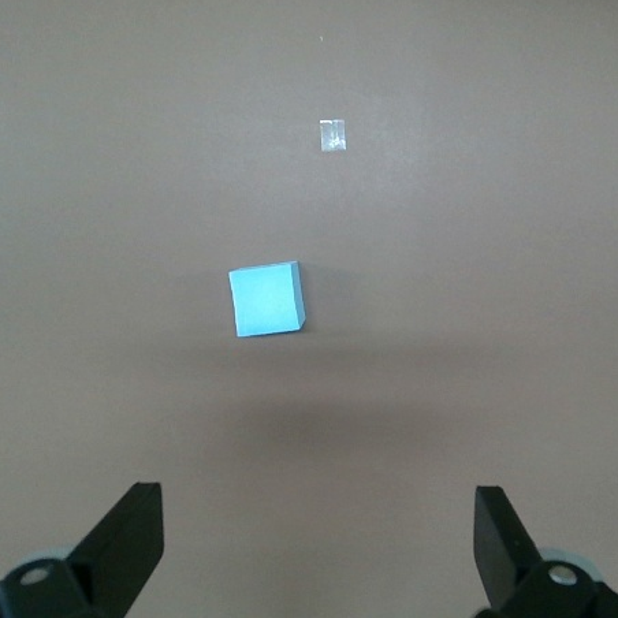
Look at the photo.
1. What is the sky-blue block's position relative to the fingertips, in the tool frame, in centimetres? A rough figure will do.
7 centimeters to the left; 4 centimeters up; 33 centimeters forward
